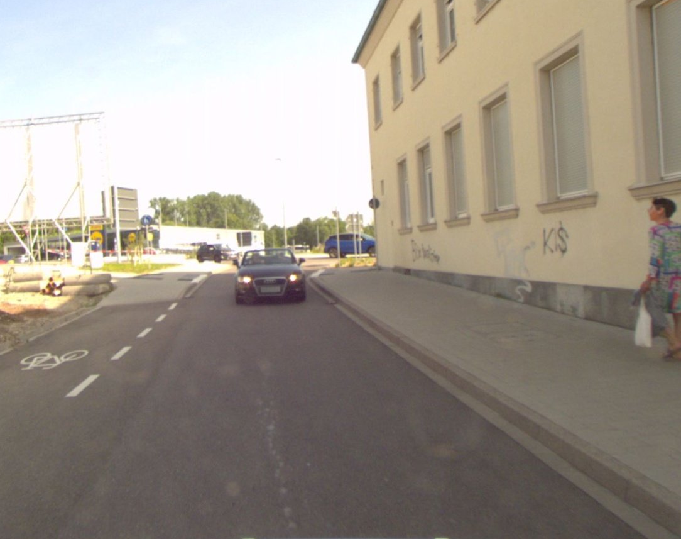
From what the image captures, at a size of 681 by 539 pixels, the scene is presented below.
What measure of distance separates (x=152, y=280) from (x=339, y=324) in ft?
42.2

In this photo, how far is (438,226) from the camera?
15.5 m

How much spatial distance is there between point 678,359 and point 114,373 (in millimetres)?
6561

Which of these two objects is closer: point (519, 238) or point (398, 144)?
point (519, 238)

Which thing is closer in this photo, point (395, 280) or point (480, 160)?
point (480, 160)

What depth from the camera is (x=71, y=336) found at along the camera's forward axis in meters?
11.2

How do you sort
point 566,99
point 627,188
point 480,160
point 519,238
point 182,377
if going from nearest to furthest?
point 182,377 < point 627,188 < point 566,99 < point 519,238 < point 480,160

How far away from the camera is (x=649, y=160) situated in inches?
297

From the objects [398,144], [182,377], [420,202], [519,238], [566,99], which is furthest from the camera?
[398,144]

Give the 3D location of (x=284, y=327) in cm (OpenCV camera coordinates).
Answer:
(-113, 112, 1108)

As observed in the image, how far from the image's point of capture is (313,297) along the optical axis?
1586cm

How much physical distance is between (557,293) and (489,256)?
275cm

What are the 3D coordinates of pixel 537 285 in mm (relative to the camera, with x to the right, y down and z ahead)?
(3256, 265, 10432)

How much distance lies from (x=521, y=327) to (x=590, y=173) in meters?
2.44

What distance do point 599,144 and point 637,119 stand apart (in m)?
0.78

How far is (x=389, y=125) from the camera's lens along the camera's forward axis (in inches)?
792

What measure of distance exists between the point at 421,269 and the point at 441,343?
351 inches

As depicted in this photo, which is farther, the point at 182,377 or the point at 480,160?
the point at 480,160

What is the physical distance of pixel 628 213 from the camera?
26.0 feet

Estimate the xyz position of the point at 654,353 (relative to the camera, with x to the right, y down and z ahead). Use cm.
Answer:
(285, 77, 589)

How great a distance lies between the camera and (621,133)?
25.9 feet

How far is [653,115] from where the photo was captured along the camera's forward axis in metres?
7.51

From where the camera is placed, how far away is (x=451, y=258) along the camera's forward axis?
14666mm
